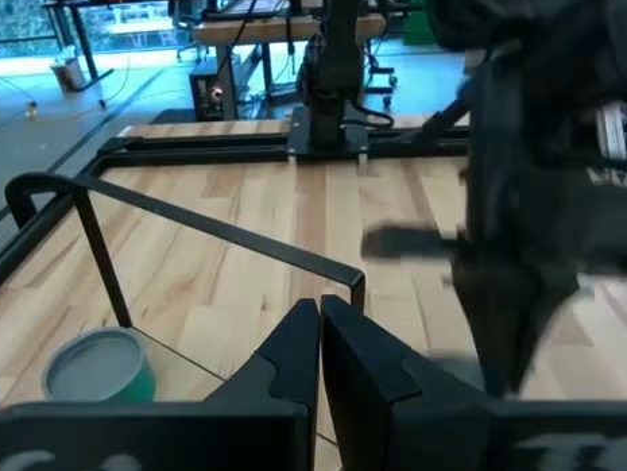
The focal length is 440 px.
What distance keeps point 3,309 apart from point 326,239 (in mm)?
356

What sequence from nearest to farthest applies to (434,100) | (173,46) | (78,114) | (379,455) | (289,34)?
1. (379,455)
2. (289,34)
3. (434,100)
4. (78,114)
5. (173,46)

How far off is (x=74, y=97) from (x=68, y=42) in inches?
24.24

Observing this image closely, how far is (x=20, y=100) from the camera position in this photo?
372.3cm

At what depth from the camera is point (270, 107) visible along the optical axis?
2789 mm

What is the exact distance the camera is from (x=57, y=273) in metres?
0.472

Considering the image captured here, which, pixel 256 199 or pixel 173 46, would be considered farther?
pixel 173 46

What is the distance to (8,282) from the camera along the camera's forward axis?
0.457m

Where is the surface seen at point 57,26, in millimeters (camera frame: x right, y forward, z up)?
(-2356, 3796, 1923)

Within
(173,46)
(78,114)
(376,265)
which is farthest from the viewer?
(173,46)

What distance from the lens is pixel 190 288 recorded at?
0.446 meters

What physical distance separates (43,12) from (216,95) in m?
2.641

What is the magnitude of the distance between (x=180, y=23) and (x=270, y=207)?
3594mm

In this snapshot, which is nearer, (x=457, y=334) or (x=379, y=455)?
(x=379, y=455)

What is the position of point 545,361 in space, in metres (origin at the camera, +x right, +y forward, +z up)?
(0.187, 0.369, -0.102)

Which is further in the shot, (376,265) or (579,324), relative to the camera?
(376,265)

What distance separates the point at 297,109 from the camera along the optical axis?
784 millimetres

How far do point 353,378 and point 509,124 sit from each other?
0.223 meters

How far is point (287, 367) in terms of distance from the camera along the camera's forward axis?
68mm

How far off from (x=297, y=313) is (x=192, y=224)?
0.473ft

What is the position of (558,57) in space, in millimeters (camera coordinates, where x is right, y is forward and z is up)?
(124, 233, 91)

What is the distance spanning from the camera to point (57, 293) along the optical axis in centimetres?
44.4

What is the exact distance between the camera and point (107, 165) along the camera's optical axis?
68.6 cm
